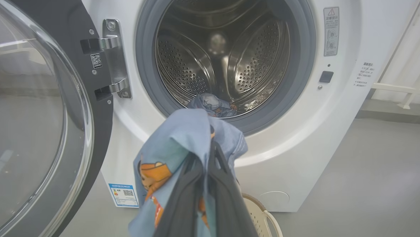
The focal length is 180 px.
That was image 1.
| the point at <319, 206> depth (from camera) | 567 mm |
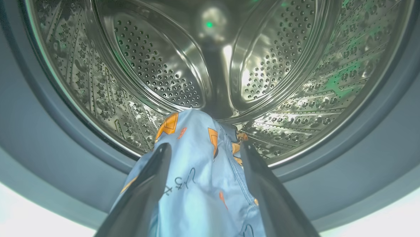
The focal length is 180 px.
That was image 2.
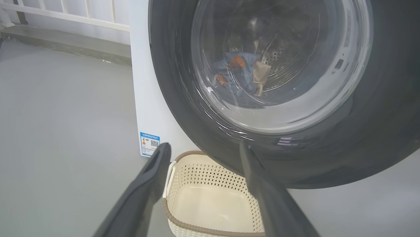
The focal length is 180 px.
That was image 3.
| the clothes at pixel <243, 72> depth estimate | 453 mm |
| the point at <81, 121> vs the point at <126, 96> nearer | the point at <81, 121> |
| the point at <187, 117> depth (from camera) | 429 mm |
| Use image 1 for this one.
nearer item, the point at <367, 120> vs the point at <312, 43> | the point at <312, 43> |
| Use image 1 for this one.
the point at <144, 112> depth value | 354 mm |
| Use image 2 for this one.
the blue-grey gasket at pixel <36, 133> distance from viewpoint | 128 mm |
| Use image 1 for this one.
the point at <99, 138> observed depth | 280 mm |
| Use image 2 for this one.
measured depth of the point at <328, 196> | 142 mm |
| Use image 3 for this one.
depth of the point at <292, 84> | 431 mm |
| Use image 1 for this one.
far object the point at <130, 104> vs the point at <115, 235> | the point at <115, 235> |
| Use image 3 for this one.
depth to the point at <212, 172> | 553 mm |
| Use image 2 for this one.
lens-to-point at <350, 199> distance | 128 mm |
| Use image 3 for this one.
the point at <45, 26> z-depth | 1082 mm |
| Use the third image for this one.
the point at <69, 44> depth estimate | 972 mm |
